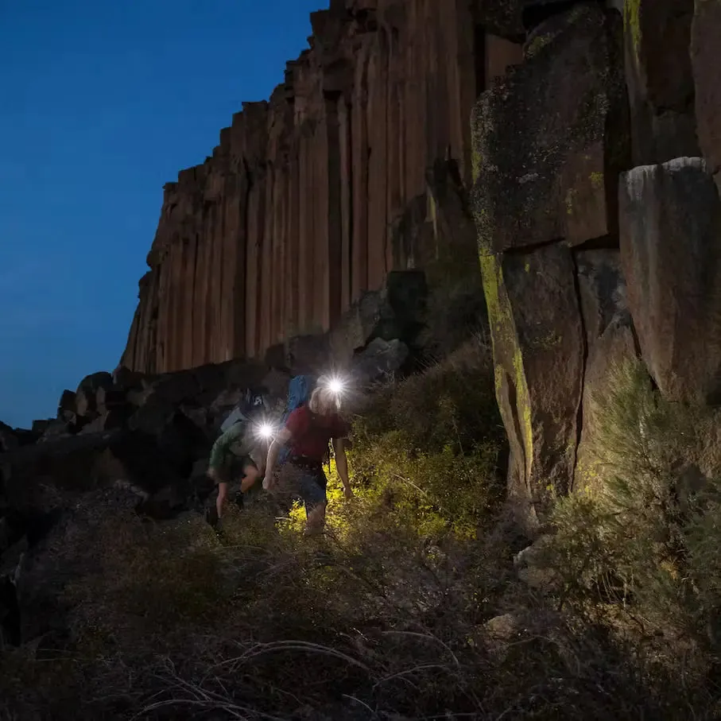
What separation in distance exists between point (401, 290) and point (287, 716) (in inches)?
332

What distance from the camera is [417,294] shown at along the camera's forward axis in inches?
456

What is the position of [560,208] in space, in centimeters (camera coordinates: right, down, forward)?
(157, -119, 565)

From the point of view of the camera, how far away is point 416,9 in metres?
12.6

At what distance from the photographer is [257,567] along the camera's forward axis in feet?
18.2

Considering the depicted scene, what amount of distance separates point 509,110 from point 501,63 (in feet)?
17.2

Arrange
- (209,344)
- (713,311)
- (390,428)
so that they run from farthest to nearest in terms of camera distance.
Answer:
(209,344) > (390,428) > (713,311)

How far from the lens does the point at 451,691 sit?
3652mm

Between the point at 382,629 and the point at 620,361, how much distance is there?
2.47 m

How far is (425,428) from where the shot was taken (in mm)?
7844

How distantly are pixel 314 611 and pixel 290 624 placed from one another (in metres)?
0.21

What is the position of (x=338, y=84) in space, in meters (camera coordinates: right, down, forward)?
(-0.48, -5.91, 15.42)

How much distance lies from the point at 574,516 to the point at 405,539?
1.17 m

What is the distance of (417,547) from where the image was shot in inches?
193

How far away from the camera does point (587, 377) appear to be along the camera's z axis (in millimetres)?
5512

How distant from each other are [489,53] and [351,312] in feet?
16.1

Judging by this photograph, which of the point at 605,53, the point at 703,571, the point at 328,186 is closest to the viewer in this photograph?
the point at 703,571

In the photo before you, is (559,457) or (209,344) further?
(209,344)

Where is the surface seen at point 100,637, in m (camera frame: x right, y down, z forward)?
(-1.82, 1.95, 5.05)

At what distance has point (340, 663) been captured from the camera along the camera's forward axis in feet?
14.5

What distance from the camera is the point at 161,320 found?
26938 mm

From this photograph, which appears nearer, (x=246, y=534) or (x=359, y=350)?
(x=246, y=534)
